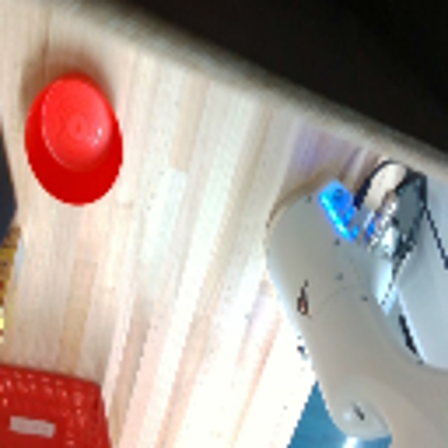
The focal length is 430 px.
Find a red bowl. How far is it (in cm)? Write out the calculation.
Pixel: (75, 138)
Endpoints: (26, 140), (120, 140)
Size in pixels = 120 - 26 = 94 px
Actual size ≈ 11.7 cm
Distance from the camera = focal length * actual size / size in pixels = 430 * 11.7 / 94 = 53.5 cm
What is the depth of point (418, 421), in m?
0.448
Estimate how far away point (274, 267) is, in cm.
64.9
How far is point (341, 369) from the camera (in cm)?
51.8
